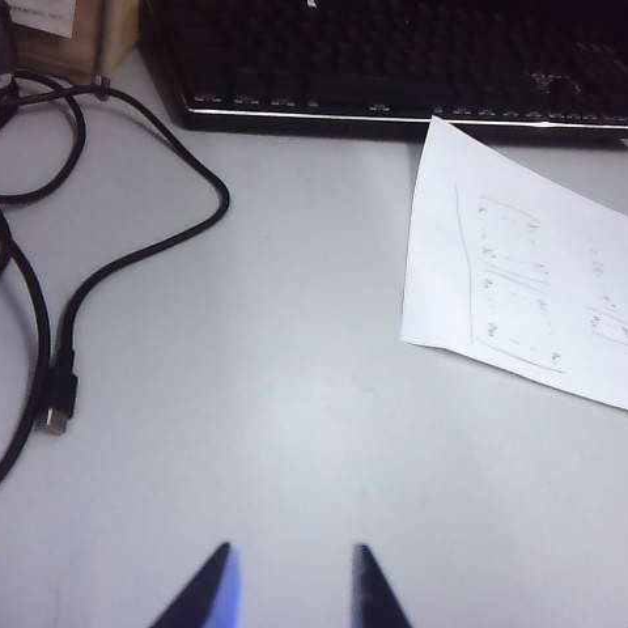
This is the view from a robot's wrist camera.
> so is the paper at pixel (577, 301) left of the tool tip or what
no
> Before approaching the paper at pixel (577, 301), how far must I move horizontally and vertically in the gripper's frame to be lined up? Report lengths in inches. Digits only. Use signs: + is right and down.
(5.6, 3.5)
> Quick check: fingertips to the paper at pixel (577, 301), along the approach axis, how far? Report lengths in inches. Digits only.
10.1
